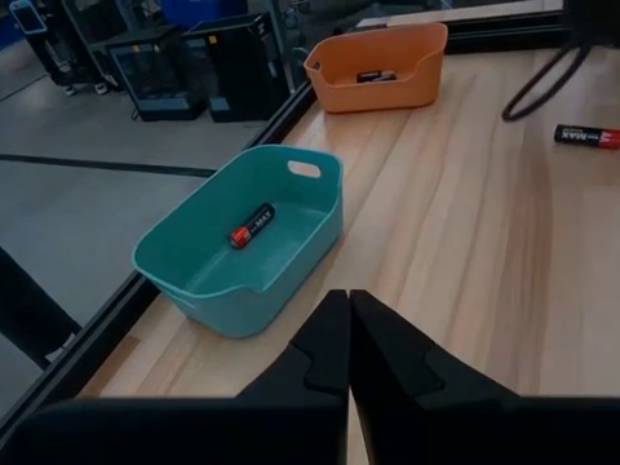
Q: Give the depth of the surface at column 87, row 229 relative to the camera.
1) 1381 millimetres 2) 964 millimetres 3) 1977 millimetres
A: 3
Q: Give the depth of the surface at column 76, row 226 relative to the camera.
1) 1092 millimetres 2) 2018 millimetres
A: 2
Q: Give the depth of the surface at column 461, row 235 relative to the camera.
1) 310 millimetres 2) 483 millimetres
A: 1
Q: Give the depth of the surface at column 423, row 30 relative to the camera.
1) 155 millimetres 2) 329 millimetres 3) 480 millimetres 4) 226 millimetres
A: 3
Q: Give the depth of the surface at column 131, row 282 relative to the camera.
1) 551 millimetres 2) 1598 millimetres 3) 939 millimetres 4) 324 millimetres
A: 4
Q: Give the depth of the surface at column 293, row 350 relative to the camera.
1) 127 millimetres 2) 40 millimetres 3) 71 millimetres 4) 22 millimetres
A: 3
